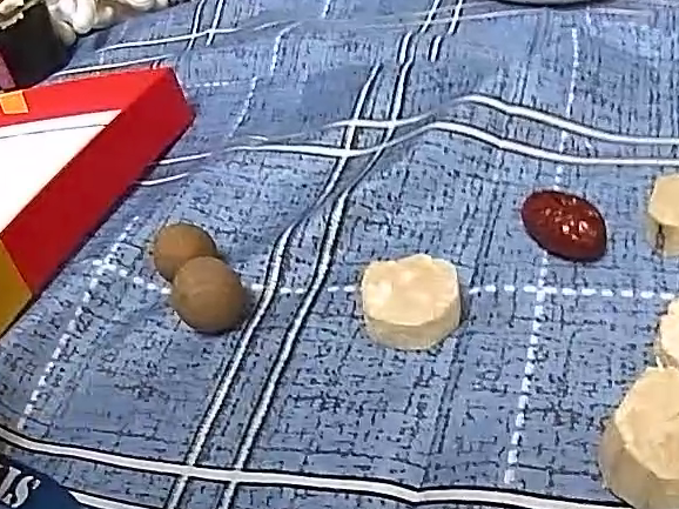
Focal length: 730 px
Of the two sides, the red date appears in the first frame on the right.
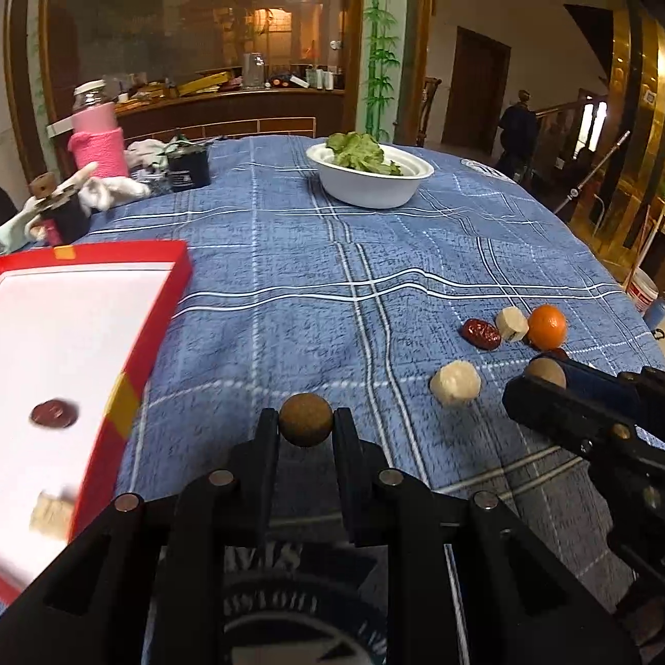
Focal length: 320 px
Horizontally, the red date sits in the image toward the right.
